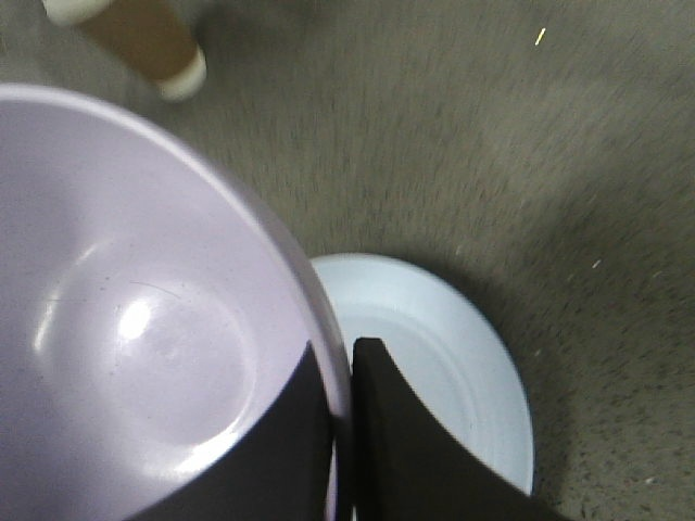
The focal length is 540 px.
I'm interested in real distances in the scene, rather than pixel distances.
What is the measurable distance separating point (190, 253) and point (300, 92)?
0.350m

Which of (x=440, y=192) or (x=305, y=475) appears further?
(x=440, y=192)

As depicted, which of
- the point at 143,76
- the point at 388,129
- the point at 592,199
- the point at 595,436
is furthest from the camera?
the point at 143,76

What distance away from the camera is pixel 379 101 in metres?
0.429

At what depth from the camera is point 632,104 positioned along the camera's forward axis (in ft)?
1.180

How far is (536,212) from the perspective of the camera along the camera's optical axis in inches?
13.83

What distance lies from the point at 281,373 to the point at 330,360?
4.1cm

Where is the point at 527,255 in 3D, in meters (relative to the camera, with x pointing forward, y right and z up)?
(0.342, 0.110, -0.003)

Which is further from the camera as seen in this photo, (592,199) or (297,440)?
(592,199)

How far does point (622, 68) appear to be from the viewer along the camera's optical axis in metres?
0.372

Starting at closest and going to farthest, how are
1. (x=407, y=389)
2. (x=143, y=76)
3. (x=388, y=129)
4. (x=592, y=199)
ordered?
(x=407, y=389) → (x=592, y=199) → (x=388, y=129) → (x=143, y=76)

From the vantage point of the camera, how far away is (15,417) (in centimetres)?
14.9

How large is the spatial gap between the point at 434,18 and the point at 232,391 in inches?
15.38

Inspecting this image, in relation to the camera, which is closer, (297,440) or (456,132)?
(297,440)

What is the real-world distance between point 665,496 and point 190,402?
0.252 m

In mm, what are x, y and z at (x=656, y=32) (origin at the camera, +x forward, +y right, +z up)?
(374, 210, 153)

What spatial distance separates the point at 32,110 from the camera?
0.374 feet

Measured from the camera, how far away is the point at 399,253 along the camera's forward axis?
36.7cm

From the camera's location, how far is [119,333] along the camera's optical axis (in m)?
0.152

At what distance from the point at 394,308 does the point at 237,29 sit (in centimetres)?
34.2

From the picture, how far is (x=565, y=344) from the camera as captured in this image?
315 millimetres

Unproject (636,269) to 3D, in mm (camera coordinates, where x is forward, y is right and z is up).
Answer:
(320, 167, -11)

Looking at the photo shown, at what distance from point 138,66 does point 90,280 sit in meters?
0.399
